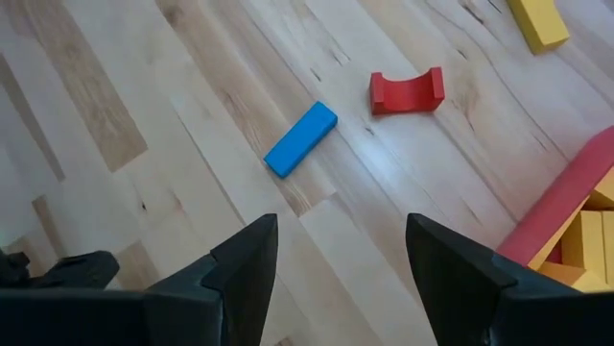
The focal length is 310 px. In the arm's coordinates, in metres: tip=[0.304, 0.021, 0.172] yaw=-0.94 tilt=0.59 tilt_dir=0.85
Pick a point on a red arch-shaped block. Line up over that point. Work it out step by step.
Red arch-shaped block: pixel (406, 91)
Where the gripper would land: (351, 235)
Error right in the picture ≈ 0.054 m
Error up in the picture ≈ 0.129 m
Picture right, in the arm's axes = (cos(yaw), sin(yaw)) = (cos(-0.94), sin(-0.94)) = (0.590, -0.808)
Picture up, in the arm's axes = (-sin(yaw), cos(yaw)) = (0.808, 0.590)
Move = error right * picture right + error up * picture up = 0.054 * (0.590, -0.808) + 0.129 * (0.808, 0.590) = (0.136, 0.032) m
New position = tip + move = (0.304, 0.021) + (0.136, 0.032) = (0.440, 0.053) m
Distance to move = sqrt(0.136^2 + 0.032^2) = 0.140 m
Lined up to begin with (within 0.02 m)? 0.140 >= 0.02, so no
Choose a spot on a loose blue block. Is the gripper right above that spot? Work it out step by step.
Loose blue block: pixel (301, 139)
Where the gripper would land: (351, 235)
Error right in the picture ≈ -0.043 m
Error up in the picture ≈ 0.086 m
Picture right, in the arm's axes = (cos(yaw), sin(yaw)) = (cos(-0.94), sin(-0.94)) = (0.590, -0.808)
Picture up, in the arm's axes = (-sin(yaw), cos(yaw)) = (0.808, 0.590)
Move = error right * picture right + error up * picture up = -0.043 * (0.590, -0.808) + 0.086 * (0.808, 0.590) = (0.044, 0.085) m
New position = tip + move = (0.304, 0.021) + (0.044, 0.085) = (0.348, 0.106) m
Distance to move = sqrt(0.044^2 + 0.085^2) = 0.096 m
Lined up (within 0.02 m)? 0.096 >= 0.02, so no
